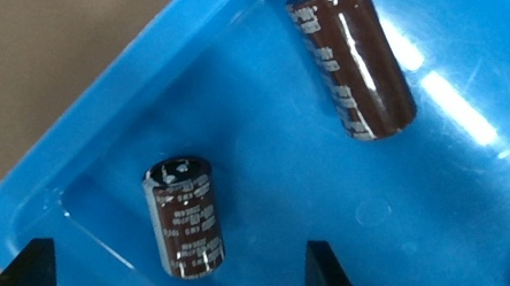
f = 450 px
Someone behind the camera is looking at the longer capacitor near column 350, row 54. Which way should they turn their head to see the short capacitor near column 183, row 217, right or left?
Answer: Left
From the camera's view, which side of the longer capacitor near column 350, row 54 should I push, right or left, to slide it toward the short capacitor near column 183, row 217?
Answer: Right
